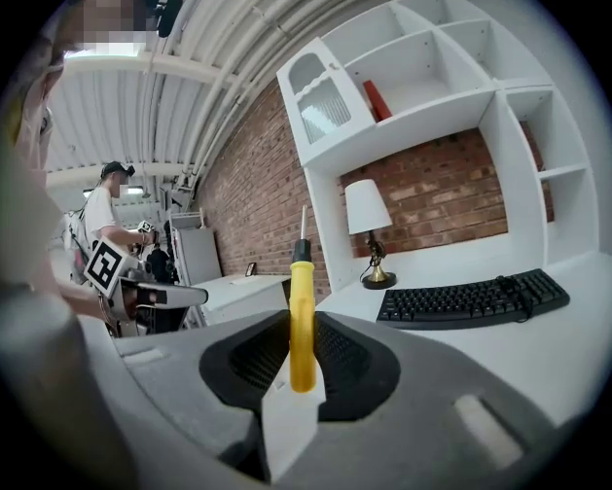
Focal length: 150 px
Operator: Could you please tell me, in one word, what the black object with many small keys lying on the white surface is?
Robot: Keyboard
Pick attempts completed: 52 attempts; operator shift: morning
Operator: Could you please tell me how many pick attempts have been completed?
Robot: 52 attempts
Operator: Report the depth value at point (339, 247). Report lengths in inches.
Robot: About 24.2 inches.
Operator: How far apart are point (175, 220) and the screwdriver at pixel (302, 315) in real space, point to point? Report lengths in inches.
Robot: About 118.7 inches.
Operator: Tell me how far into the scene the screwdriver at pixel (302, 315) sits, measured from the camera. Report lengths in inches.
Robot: About 4.1 inches.
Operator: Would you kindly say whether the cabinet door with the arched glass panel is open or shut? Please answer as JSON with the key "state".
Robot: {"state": "open"}
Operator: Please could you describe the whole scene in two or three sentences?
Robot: A gripper holds a yellow-handled screwdriver upright in front of a white desk with shelves above it, where a lamp and a black keyboard sit. Behind the furniture is a red brick wall, and the ceiling is white with exposed pipes. On the left, a person in a white T-shirt and dark cap stands further back in the room.
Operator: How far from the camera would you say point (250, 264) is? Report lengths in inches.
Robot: About 57.8 inches.
